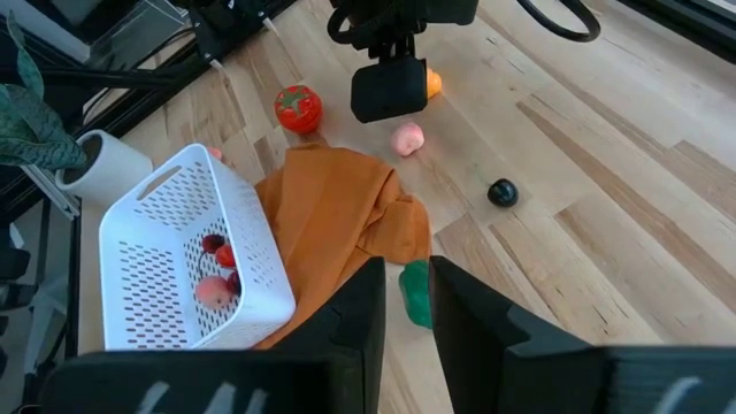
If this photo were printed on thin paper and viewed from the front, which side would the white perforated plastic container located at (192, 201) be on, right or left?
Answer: left
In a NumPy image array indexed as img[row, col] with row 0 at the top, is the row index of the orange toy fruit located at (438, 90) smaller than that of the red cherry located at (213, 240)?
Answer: yes
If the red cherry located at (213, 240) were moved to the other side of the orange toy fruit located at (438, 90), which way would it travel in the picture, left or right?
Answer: right
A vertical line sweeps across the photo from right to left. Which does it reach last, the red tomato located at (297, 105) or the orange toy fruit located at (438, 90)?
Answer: the red tomato
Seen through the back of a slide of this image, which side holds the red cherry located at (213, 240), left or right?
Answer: right
